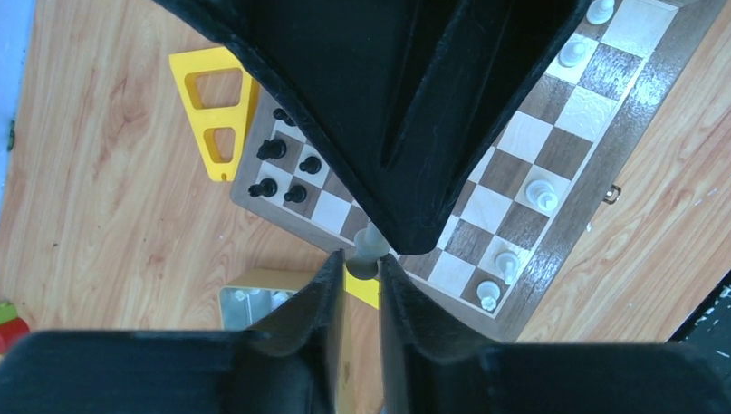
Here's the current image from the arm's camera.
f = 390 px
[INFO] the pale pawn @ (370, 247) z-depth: 5.3 in.
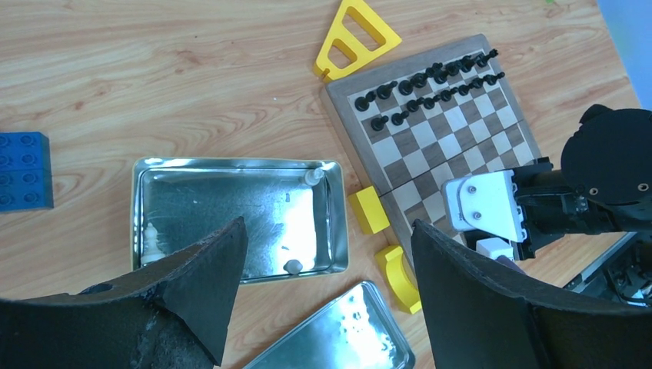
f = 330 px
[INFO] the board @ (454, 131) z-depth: 17.3 in.
